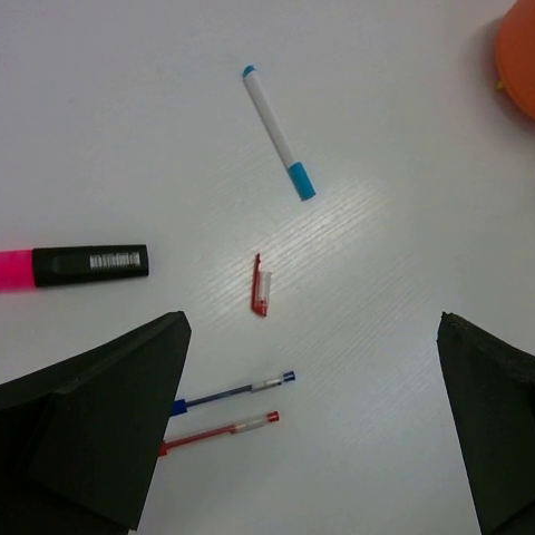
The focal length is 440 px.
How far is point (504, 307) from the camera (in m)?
0.425
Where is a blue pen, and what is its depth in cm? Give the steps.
Location: (295, 169)
Endpoints: (245, 68), (309, 197)
Apparent size = sqrt((309 - 245)^2 + (197 - 68)^2) = 144 px
True size ≈ 12.2 cm
Depth = focal length * true size / apparent size = 440 * 12.2 / 144 = 37.3 cm
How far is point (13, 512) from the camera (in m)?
0.071
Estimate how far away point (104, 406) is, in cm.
9.6
